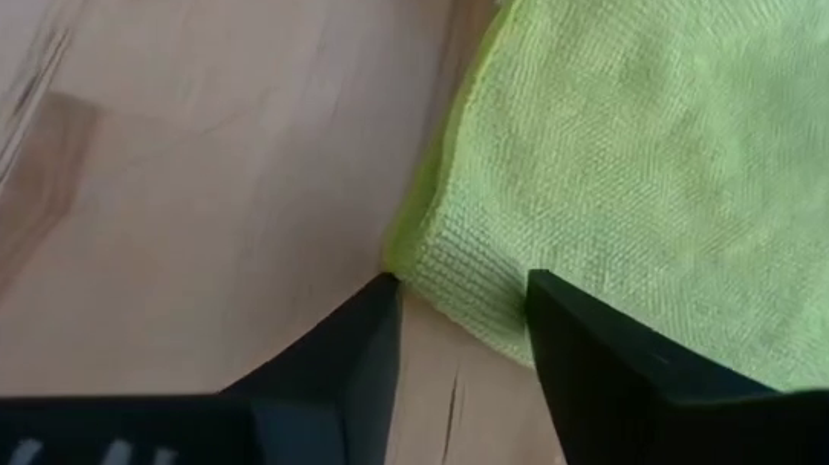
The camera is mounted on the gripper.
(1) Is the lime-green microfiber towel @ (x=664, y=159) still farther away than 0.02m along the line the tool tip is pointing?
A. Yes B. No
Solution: A
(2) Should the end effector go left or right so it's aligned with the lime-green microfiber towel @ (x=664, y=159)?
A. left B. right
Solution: B
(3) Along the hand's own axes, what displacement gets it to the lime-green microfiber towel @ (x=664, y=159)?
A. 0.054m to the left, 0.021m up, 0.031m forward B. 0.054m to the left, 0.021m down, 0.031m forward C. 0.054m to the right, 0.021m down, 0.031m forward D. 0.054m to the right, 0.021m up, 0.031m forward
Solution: D
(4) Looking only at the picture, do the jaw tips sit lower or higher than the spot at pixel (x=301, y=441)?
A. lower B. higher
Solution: B
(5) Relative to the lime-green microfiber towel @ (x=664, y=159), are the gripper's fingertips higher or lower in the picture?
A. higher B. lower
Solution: B
